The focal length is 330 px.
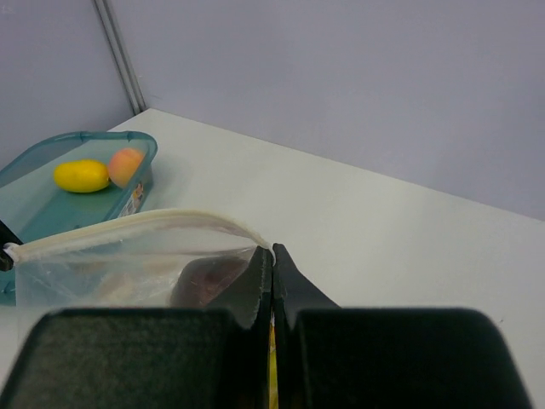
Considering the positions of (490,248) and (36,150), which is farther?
(36,150)

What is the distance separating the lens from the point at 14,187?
66.3 centimetres

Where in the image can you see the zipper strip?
(128,224)

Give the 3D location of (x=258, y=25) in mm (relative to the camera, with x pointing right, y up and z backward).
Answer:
(-31, 325, -589)

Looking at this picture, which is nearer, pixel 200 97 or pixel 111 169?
pixel 111 169

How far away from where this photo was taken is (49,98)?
739 millimetres

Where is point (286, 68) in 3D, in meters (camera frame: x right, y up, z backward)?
(0.019, 0.257, -0.612)

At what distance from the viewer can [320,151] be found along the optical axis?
0.68 m

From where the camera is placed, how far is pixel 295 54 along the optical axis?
0.58 metres

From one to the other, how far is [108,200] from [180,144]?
220mm

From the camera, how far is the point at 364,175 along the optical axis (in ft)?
2.10

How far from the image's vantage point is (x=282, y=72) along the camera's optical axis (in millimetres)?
620

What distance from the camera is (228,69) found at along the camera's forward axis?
0.69m

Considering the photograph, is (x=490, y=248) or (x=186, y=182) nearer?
(x=490, y=248)

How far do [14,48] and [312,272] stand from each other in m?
0.72

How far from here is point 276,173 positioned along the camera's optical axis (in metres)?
0.66

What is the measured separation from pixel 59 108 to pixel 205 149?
1.179ft

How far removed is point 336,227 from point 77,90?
0.69 metres
